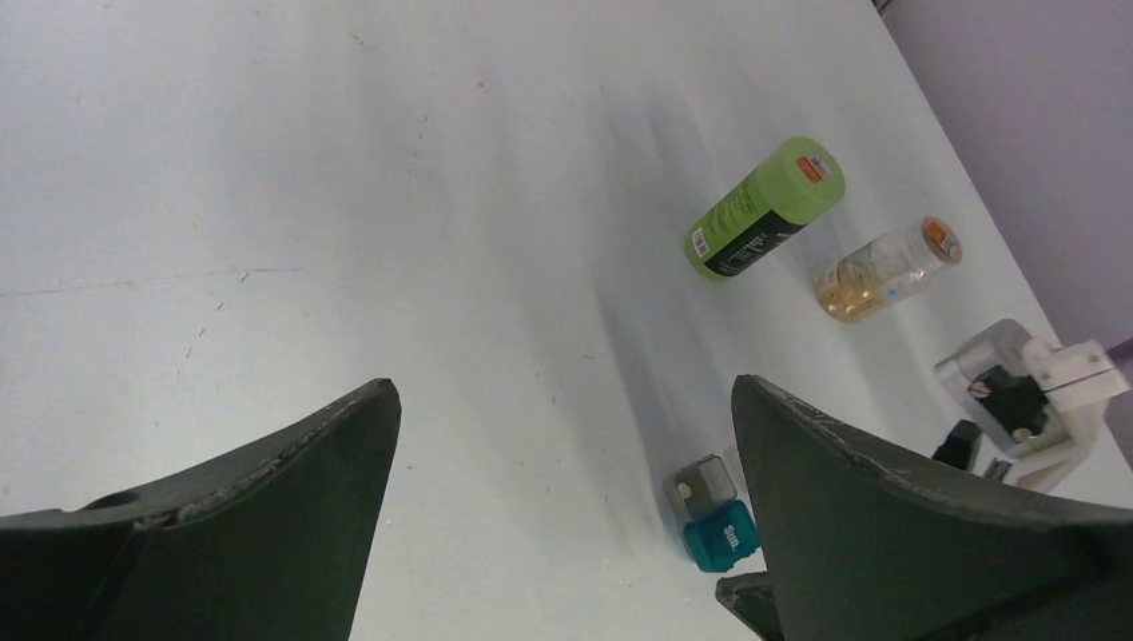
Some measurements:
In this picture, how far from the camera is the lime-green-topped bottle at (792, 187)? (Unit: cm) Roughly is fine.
It's roughly 34 centimeters from the lens.
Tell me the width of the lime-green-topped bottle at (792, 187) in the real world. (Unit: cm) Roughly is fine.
Something like 5 centimeters.
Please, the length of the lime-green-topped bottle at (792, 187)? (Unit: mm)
Roughly 112 millimeters at its longest.
